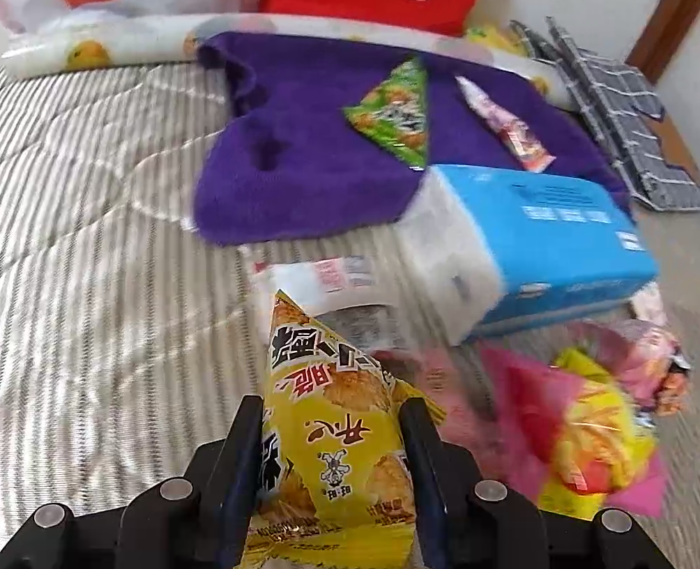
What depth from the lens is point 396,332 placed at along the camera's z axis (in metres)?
0.201

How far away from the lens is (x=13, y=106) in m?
0.259

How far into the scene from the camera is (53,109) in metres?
0.266

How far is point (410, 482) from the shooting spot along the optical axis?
3.40 inches

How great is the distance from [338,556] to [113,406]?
12.6 cm

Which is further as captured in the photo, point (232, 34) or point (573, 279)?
point (232, 34)

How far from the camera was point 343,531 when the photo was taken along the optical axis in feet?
0.263

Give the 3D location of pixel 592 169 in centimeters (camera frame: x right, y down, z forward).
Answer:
(23.0, -11.0, 35.1)

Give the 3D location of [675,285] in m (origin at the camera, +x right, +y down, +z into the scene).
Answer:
(0.327, -0.002, 0.341)

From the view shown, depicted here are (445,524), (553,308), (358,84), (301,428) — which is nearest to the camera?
(445,524)

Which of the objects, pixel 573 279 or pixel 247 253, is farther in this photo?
pixel 247 253

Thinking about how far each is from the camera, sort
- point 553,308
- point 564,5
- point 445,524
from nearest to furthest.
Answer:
point 445,524, point 553,308, point 564,5

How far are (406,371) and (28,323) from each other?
18.6 centimetres

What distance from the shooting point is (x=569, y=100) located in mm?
488

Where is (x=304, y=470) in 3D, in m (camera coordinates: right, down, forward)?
(-0.010, 0.040, 0.087)

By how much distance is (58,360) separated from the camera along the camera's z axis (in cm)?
16.6

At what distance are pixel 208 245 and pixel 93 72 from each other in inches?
9.61

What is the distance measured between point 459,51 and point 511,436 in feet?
1.315

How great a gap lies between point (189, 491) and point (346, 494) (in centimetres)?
3.2

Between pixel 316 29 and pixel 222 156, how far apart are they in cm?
21.7

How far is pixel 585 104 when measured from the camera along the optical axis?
0.461 metres

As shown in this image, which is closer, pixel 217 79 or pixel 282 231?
pixel 282 231

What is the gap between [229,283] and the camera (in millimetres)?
216
